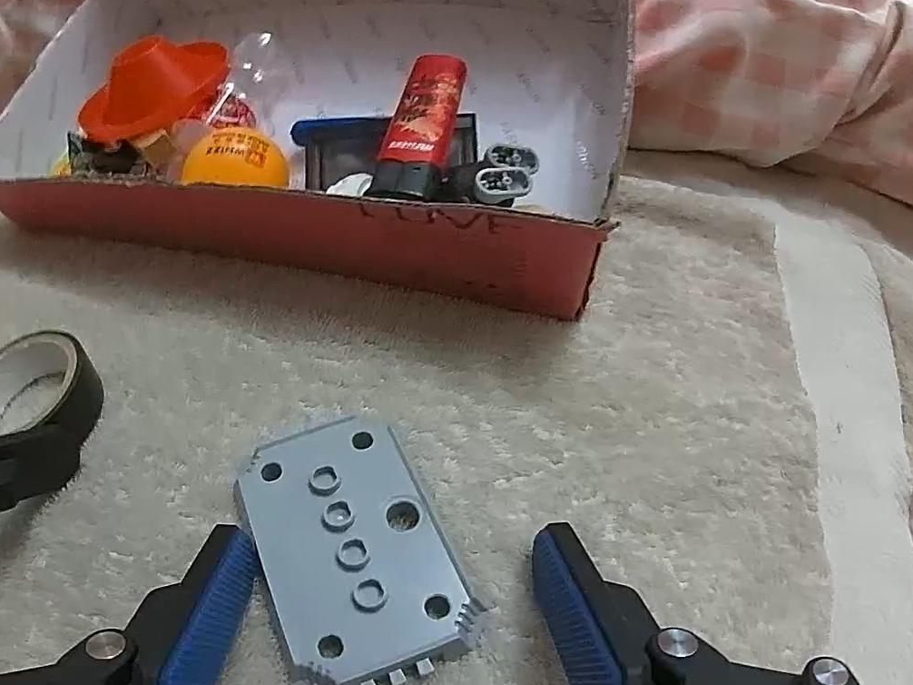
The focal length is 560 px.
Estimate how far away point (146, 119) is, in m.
0.181
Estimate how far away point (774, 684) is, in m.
0.064
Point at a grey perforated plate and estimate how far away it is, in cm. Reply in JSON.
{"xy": [372, 597], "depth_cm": 11.0}
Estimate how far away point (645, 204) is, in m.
0.205
